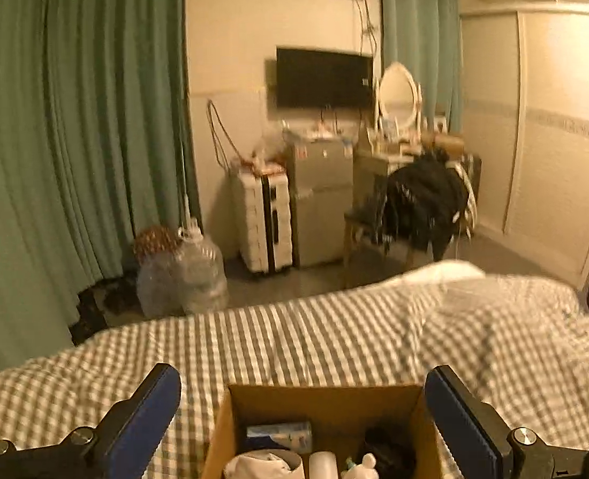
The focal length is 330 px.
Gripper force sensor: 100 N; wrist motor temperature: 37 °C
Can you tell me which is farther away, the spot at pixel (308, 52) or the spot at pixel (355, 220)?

Probably the spot at pixel (308, 52).

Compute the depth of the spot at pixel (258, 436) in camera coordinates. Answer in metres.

Roughly 0.30 m.

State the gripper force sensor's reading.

100 N

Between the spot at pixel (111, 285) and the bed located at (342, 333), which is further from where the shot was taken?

The spot at pixel (111, 285) is the more distant one.

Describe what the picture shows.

A robot's gripper is over an open cardboard box of small items on a checkered bedspread, in a room with green curtains, a white suitcase, a wall-mounted screen and a cluttered desk.

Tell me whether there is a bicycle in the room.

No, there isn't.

